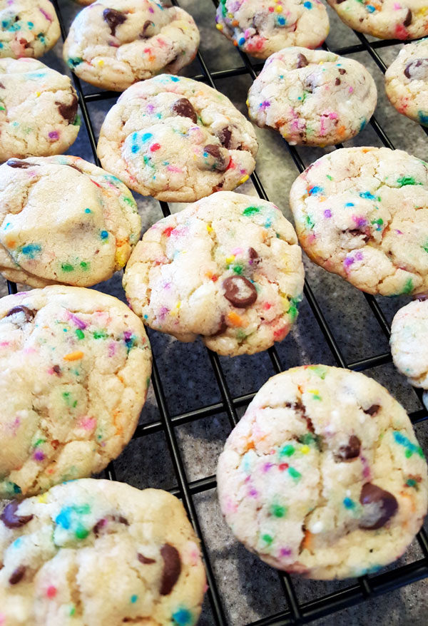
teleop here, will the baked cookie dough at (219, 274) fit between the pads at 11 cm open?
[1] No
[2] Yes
[2]
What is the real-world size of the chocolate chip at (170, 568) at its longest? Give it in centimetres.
1.2 cm
